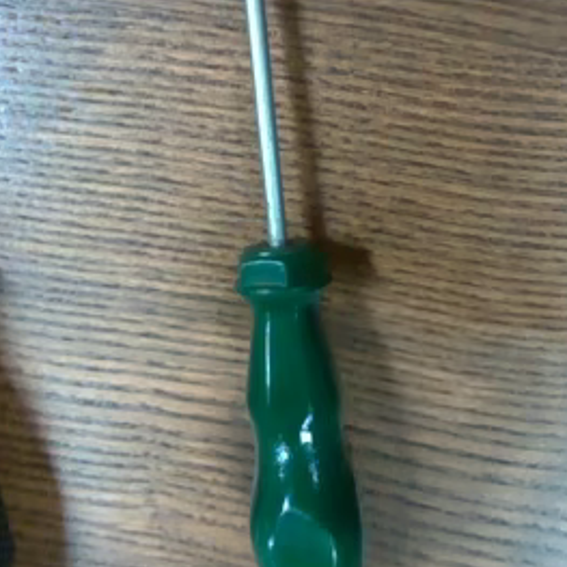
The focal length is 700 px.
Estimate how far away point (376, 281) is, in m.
0.12
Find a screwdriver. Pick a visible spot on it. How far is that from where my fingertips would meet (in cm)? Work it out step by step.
Where the fingertips would meet: at (345, 515), depth ≈ 9.5 cm
Screwdriver: at (307, 522), depth ≈ 11.4 cm
Forward = object depth - fingertip depth = 11.4 - 9.5 = 1.9 cm
Right of the fingertips ≈ -0.6 cm
Down from the fingertips ≈ 0.8 cm
Distance = sqrt(forward^2 + right^2 + down^2) = sqrt(1.9^2 + (-0.6)^2 + 0.8^2) = 2.1 cm
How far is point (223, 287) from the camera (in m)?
0.12
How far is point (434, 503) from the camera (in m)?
0.13
